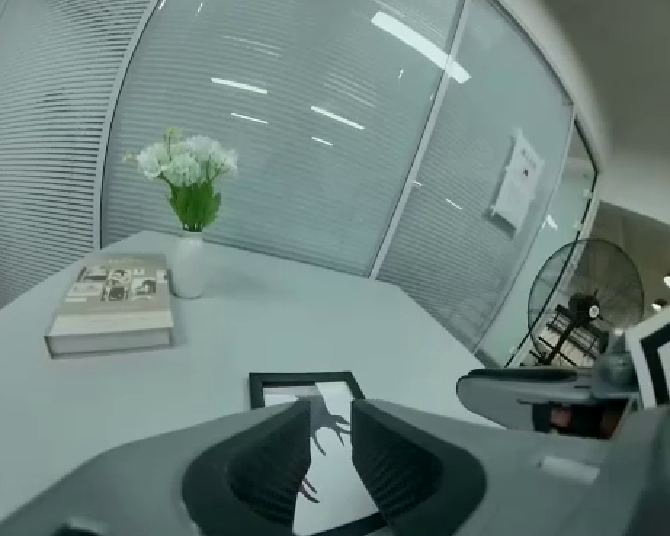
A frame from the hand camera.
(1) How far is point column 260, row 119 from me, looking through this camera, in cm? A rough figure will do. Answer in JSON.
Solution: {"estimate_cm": 63}
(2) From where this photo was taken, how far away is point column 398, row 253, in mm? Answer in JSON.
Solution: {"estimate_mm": 944}
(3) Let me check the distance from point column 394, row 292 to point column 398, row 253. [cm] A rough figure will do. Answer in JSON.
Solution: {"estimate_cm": 20}
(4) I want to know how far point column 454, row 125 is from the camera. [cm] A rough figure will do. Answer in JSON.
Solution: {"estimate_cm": 81}
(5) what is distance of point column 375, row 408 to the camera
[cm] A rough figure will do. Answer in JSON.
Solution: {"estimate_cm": 9}
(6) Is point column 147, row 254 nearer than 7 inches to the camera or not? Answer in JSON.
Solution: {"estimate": false}
